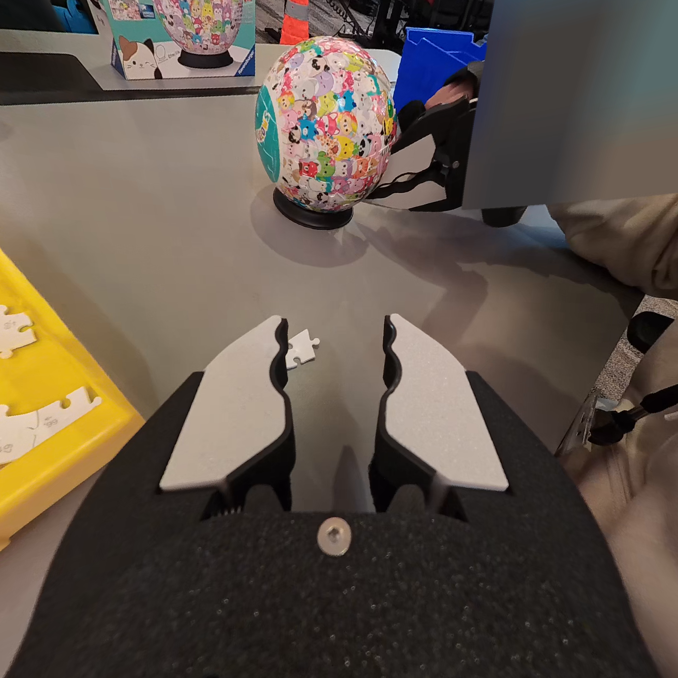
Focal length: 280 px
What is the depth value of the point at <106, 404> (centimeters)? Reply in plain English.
13.0 cm or so.
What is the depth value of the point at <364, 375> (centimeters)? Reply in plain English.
22.7 cm or so.
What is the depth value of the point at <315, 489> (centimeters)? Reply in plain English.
17.7 cm or so.
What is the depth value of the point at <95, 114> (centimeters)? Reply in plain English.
31.3 cm or so.
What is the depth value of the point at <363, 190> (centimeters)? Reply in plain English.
26.0 cm or so.
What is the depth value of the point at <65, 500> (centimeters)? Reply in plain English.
14.8 cm or so.
